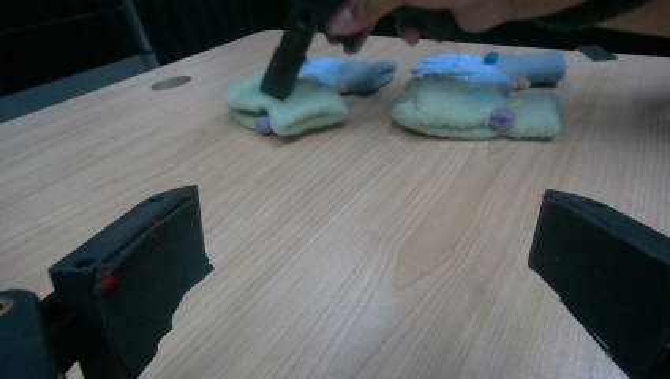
Compute the depth of the spot at pixel (350, 202) in camera coordinates. Answer in a sentence.
In this image, the depth of the spot at pixel (350, 202) is roughly 20.3 cm.

closest to cam between the spot at pixel (204, 210) and the spot at pixel (569, 294)? Answer in a sentence.
Comparing how far the spot at pixel (204, 210) and the spot at pixel (569, 294) are from the camera, the nearer is the spot at pixel (569, 294).

From the spot at pixel (357, 232), how far is the spot at pixel (350, 202)? Answer in a sentence.
A straight line from the spot at pixel (357, 232) to the spot at pixel (350, 202) would be 2.6 cm long.

Farther one, the spot at pixel (179, 153) or the spot at pixel (370, 174)? Answer in a sentence.
Of the spot at pixel (179, 153) and the spot at pixel (370, 174), the more remote from the camera is the spot at pixel (179, 153).

Does the camera see the spot at pixel (158, 310) from a shorter distance than the spot at pixel (357, 232)?
yes

Estimate how far the spot at pixel (179, 153) lies from the spot at pixel (370, 174) in the physical scene. Answer in a sentence.
Taking depth into account, the spot at pixel (370, 174) and the spot at pixel (179, 153) are 15.8 cm apart.

